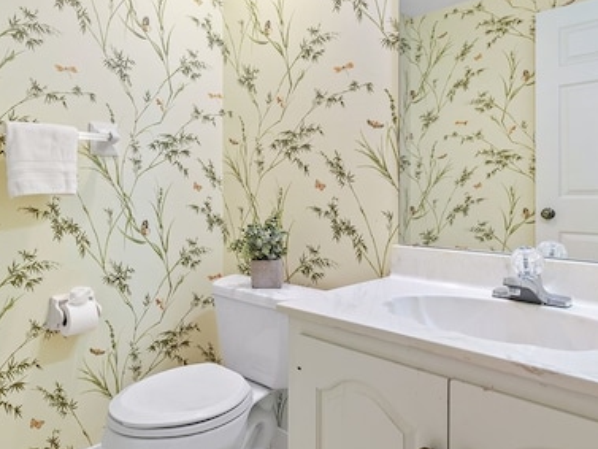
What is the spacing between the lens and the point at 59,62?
137 centimetres

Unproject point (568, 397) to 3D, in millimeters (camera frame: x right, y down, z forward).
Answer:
(372, 240, 694)

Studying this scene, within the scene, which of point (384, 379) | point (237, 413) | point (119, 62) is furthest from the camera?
point (119, 62)

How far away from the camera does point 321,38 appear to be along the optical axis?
1.57 m

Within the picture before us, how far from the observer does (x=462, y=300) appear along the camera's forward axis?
1164 millimetres

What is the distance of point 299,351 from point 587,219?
0.75 metres

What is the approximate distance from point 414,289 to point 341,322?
0.43 meters

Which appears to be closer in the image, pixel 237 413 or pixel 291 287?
pixel 237 413

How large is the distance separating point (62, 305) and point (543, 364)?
134 centimetres

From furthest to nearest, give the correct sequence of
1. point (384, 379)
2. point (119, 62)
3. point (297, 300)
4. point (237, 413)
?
point (119, 62), point (237, 413), point (297, 300), point (384, 379)

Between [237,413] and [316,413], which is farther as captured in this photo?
[237,413]

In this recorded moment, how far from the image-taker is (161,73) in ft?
5.44

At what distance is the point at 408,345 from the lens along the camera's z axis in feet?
2.71

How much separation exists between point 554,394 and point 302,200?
1.10m

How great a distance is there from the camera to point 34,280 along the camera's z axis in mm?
1367

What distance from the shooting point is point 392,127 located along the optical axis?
4.77 feet

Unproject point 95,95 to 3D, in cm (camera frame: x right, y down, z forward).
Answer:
(-75, -47, 147)

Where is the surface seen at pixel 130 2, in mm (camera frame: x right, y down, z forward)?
(-649, -856, 1542)

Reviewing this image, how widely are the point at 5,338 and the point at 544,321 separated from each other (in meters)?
1.51

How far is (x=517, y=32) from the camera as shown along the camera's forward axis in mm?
1213

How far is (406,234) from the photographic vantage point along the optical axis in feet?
4.76

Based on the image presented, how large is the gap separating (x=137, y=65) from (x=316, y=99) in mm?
705

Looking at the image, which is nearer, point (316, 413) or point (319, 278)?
point (316, 413)
